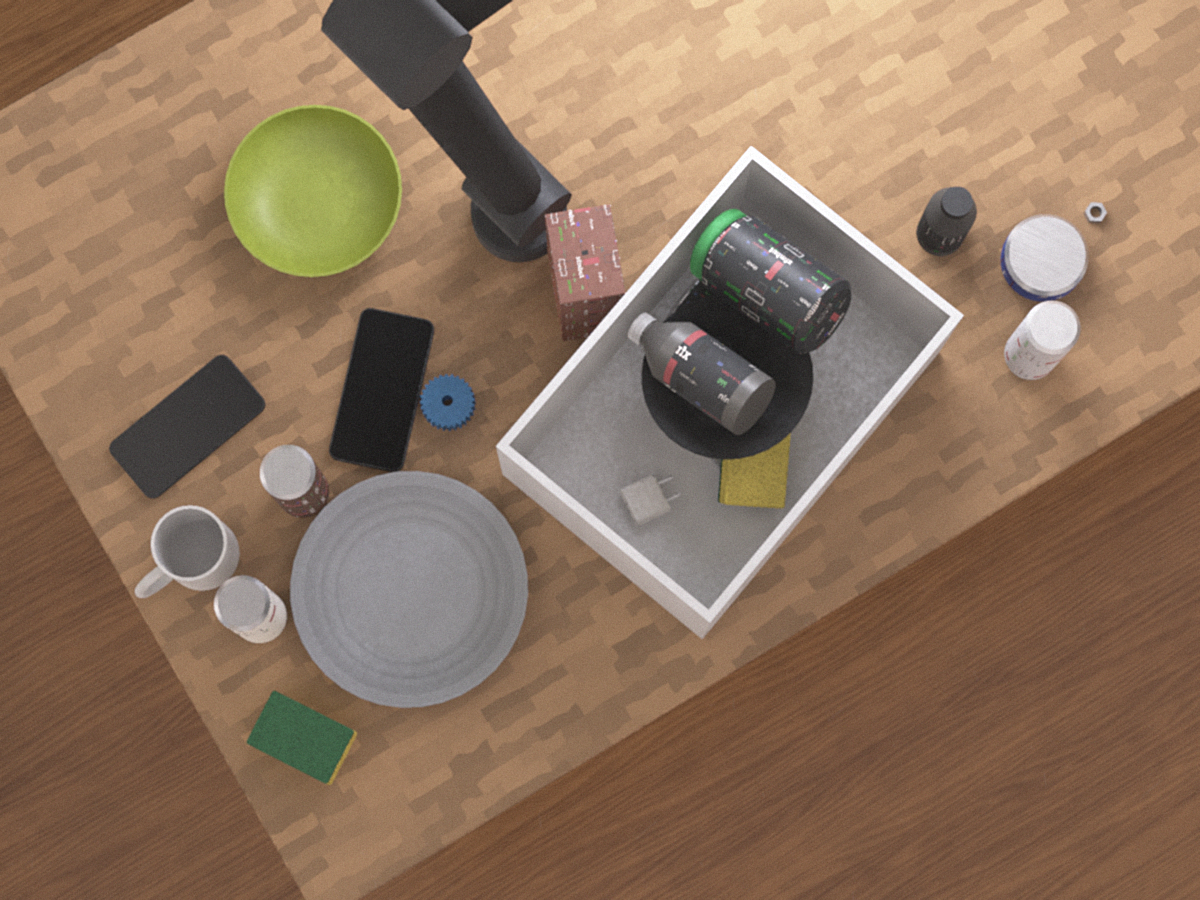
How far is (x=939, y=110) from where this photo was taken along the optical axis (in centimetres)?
254.9

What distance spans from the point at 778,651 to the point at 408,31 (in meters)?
1.63

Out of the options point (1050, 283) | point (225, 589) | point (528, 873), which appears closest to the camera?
point (225, 589)

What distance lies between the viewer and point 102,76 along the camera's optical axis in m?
2.55

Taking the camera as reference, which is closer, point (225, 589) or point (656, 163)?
point (225, 589)

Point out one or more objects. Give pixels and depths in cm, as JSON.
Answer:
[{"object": "can", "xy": [1044, 258], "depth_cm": 248.7}]

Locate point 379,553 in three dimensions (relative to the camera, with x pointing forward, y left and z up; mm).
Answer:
(2468, 221, -104)

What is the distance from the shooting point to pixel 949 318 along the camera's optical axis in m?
2.35

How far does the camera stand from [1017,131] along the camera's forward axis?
8.352 feet

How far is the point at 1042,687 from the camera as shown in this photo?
3.22 metres

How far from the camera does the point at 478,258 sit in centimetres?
252.3

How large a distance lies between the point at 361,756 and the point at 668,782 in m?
0.84

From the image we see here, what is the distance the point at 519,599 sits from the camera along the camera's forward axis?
2.44 m

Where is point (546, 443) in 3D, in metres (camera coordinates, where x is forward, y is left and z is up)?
(2.488, 0.054, 0.007)

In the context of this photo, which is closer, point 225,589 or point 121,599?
point 225,589

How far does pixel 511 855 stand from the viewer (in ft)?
10.45

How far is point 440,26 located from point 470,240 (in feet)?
2.56

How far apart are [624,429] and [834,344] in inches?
9.09
